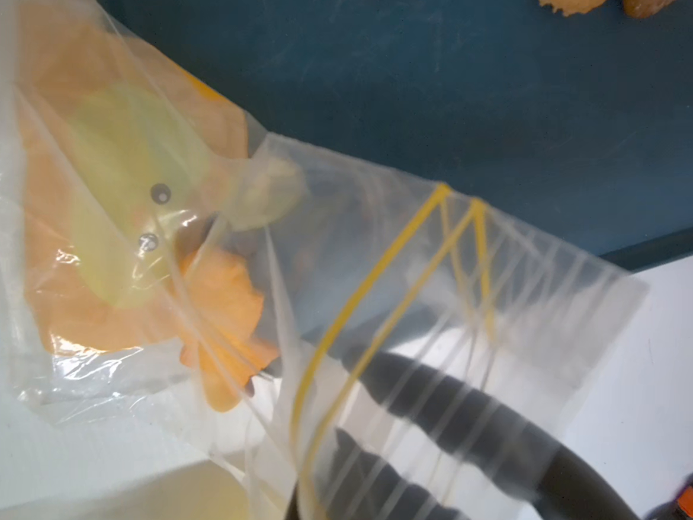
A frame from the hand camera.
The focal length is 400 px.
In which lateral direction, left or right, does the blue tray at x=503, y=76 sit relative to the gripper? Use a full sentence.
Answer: In this image, the blue tray at x=503, y=76 sits on the gripper's right.
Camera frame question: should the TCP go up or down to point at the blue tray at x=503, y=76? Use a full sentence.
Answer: In the wrist camera image, pointing straight at the blue tray at x=503, y=76 requires the gripper to move up.
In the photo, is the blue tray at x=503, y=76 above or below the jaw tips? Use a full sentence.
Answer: In the photo, the blue tray at x=503, y=76 is above the jaw tips.
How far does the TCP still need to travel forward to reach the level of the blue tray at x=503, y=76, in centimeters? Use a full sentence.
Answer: Along the gripper's pointing direction, the blue tray at x=503, y=76 lies ahead of the fingertips by 12.9 centimetres.
